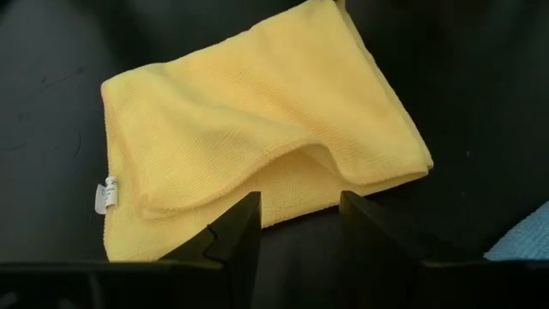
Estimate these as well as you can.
Is the white tag left or right of the gripper, and by how much in cm? No need to be exact. Just the number. Count right as positive.
=> -11
If the end effector should aim straight at the cloth at column 523, row 245, what in-plane move is needed in cm? No need to be exact. Just the number. Count right and up as positive.
=> (+10, -2)
If the hand keeps moving straight where it points, how far until the fingertips are level with the yellow towel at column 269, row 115 in cm? No need to be exact. Just the number.
=> 7
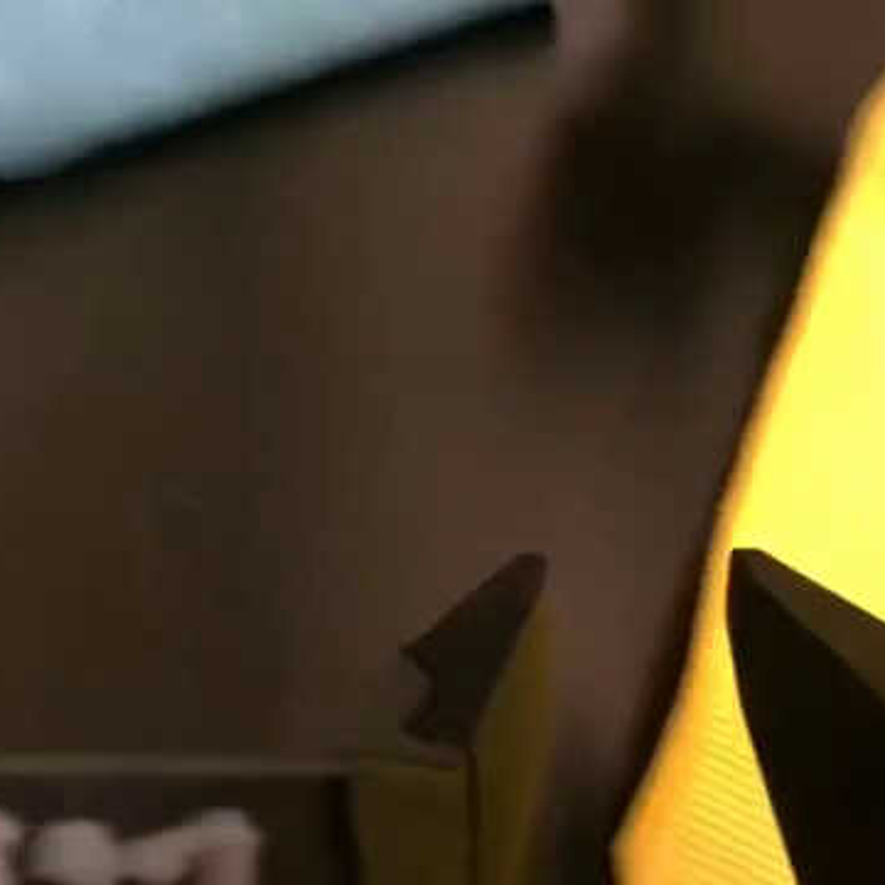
Is the cloth at column 11, row 82 left or right of the gripper, and by how much in cm? No need to be exact. Just the number. Use signs: + is right.
=> -14
If the hand keeps moving straight where it points, how far until the fingertips are level with the cloth at column 11, row 82 in cm? No need to be exact. Just the number.
=> 10
